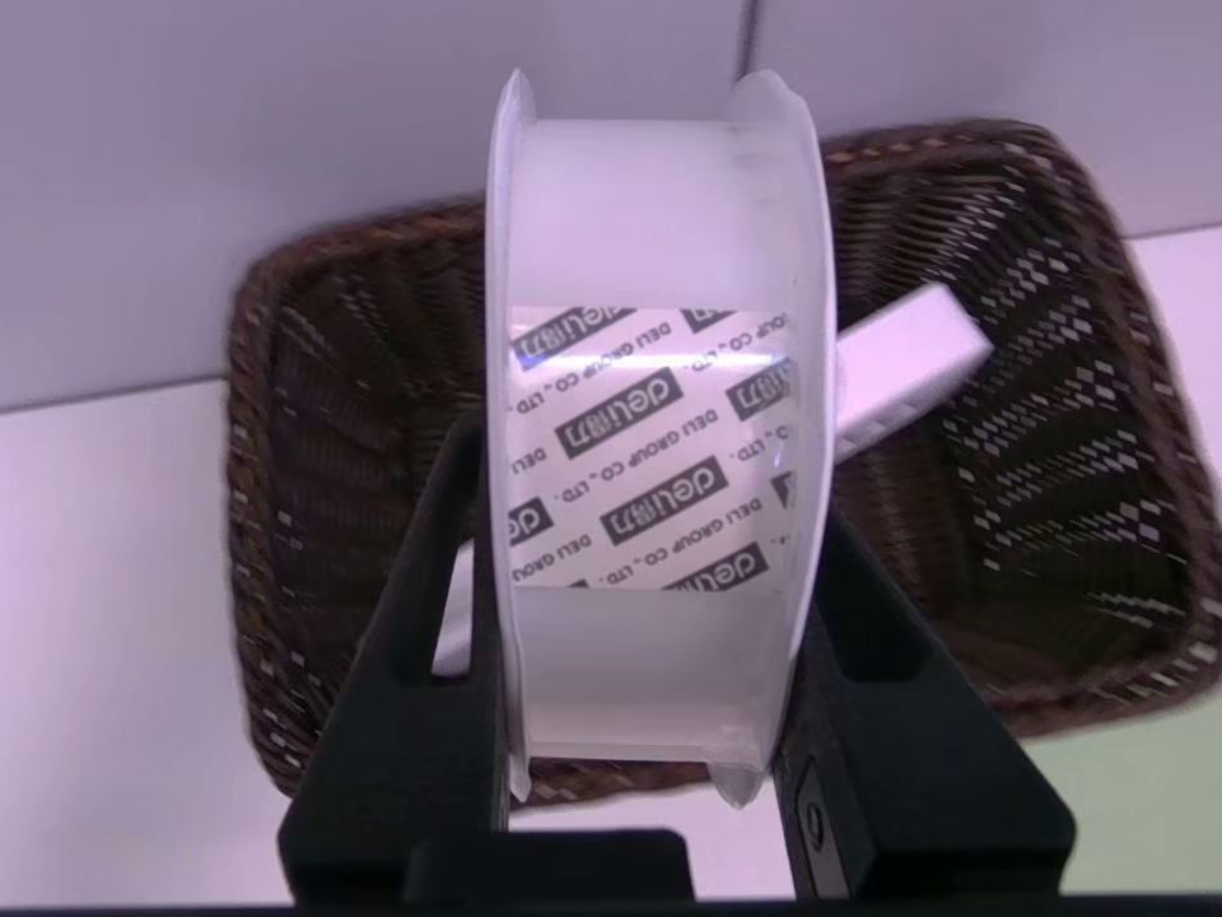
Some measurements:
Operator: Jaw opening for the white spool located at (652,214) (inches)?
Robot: Probably around 1.3 inches.
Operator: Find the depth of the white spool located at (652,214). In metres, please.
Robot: The white spool located at (652,214) sits about 0.090 metres away.
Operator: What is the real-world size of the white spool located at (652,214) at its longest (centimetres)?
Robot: It's about 7.7 centimetres long.
